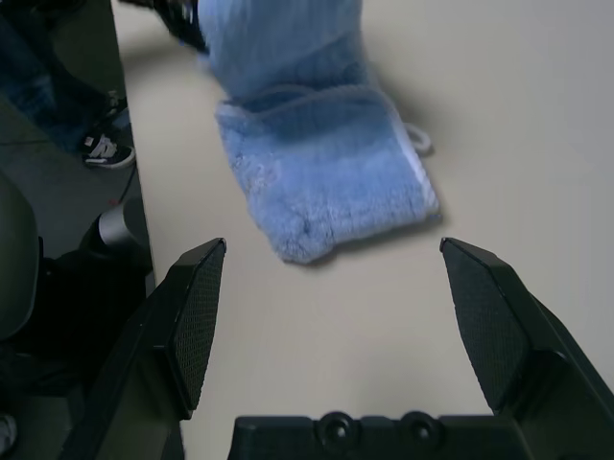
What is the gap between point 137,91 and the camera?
1.229 ft

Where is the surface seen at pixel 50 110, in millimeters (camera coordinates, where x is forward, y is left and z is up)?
(1199, 803, 382)

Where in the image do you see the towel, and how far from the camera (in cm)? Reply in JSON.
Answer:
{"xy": [326, 172], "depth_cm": 26.4}

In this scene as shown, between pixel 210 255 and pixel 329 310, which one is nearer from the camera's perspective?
pixel 210 255

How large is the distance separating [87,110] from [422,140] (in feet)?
4.49

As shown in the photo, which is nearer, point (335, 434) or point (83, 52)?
point (335, 434)

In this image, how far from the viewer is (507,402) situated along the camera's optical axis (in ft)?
0.27

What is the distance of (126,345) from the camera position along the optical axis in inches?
3.09

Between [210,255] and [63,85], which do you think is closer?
[210,255]

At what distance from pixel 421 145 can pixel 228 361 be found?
20.1 centimetres

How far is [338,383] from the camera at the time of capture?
0.23 m

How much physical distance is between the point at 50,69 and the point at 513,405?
1.42 m

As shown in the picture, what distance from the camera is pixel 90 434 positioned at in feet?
0.20

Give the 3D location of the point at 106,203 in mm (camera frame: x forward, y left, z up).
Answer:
(1364, 708, 96)

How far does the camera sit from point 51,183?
1.44 metres

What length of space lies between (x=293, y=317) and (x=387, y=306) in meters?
0.06

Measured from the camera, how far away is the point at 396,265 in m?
0.26

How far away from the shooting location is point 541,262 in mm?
224
